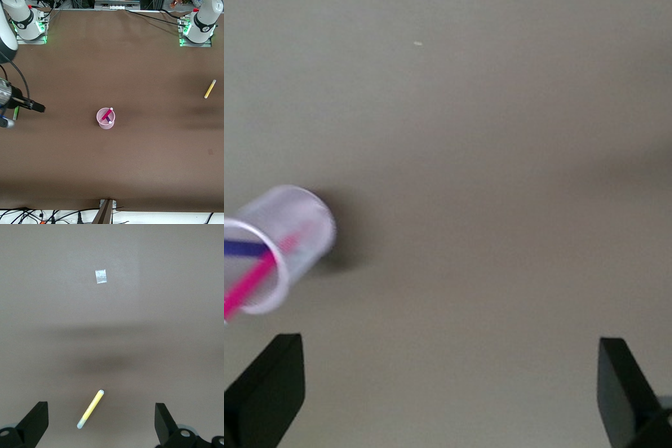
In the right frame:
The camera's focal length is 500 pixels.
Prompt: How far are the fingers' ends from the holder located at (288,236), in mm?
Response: Around 326mm

